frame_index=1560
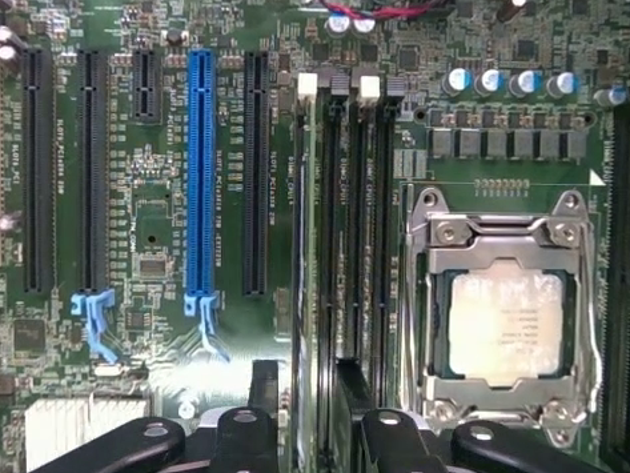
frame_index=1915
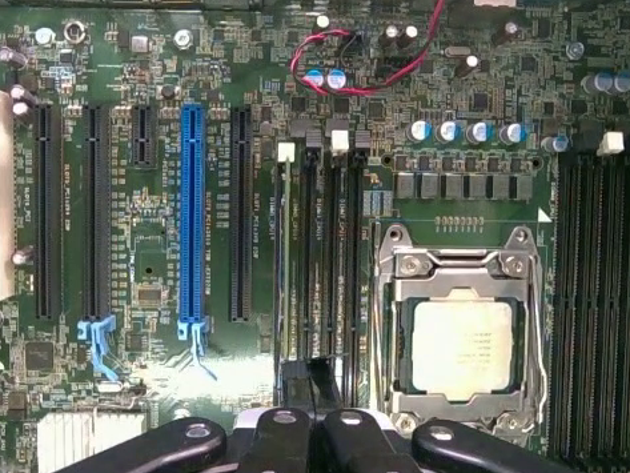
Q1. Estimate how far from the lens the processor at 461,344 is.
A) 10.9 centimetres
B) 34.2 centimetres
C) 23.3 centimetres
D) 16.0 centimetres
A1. C) 23.3 centimetres

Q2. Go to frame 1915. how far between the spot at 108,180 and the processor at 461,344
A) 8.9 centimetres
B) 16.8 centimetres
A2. B) 16.8 centimetres

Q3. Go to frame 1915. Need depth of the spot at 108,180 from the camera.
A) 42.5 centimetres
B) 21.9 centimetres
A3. B) 21.9 centimetres

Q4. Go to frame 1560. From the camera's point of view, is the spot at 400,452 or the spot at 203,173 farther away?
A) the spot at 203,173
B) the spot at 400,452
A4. A) the spot at 203,173

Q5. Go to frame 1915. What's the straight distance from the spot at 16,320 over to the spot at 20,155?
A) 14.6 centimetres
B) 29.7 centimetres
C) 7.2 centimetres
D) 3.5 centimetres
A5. C) 7.2 centimetres

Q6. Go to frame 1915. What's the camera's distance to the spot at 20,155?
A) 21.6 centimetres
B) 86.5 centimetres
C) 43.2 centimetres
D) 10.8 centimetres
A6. A) 21.6 centimetres

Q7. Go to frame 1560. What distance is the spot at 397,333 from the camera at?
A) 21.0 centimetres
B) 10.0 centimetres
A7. A) 21.0 centimetres

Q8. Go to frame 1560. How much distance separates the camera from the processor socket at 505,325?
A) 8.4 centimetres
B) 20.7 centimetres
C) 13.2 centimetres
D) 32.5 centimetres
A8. B) 20.7 centimetres

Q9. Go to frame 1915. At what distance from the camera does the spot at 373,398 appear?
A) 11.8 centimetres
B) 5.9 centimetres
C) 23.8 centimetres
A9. C) 23.8 centimetres

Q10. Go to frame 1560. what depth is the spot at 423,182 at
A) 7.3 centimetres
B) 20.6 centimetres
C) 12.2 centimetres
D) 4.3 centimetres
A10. B) 20.6 centimetres

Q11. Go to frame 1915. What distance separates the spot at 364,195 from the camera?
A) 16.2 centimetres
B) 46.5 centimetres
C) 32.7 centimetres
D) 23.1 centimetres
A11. D) 23.1 centimetres

